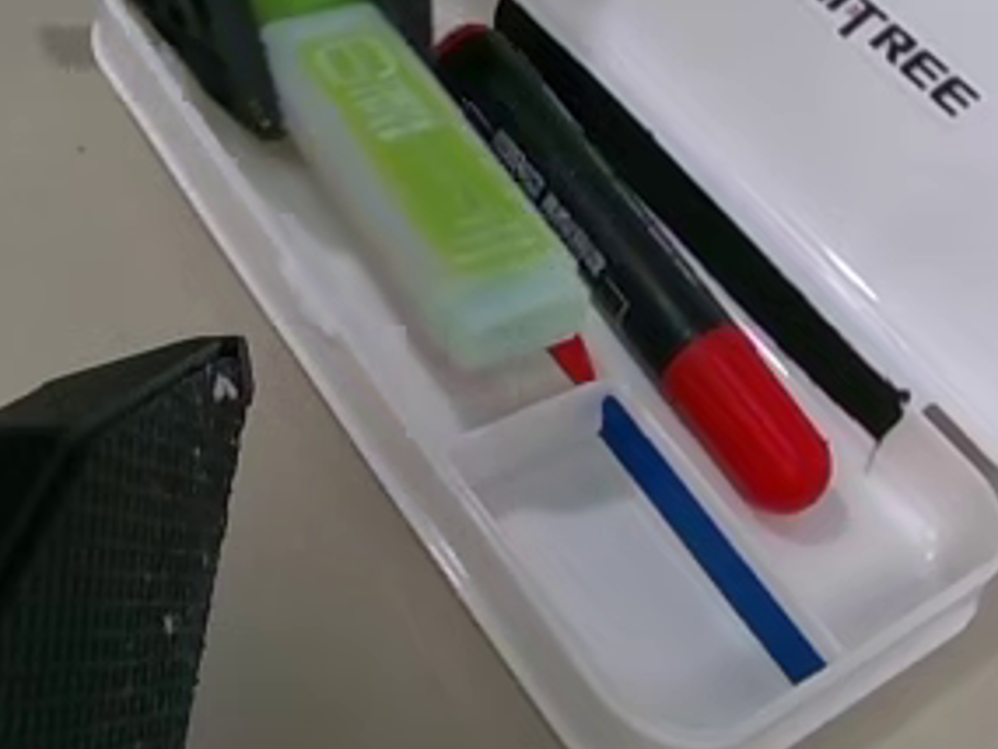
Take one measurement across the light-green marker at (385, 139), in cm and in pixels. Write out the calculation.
Real span ≈ 2.9 cm
Endpoints: (327, 183), (444, 95)
Apparent span = sqrt((444 - 327)^2 + (183 - 95)^2) = 146 px
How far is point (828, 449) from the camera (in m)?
0.262
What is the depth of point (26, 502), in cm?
6.9
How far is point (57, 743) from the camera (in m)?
0.068
